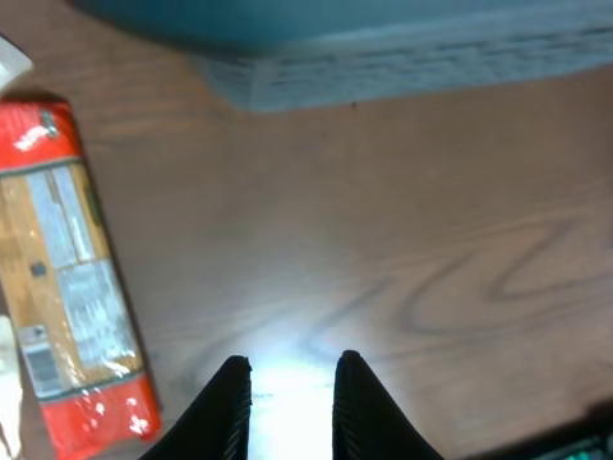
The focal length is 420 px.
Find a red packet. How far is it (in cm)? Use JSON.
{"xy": [59, 270], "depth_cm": 32.3}
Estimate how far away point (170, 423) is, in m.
0.369
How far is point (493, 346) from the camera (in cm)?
40.5
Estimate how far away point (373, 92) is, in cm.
33.1
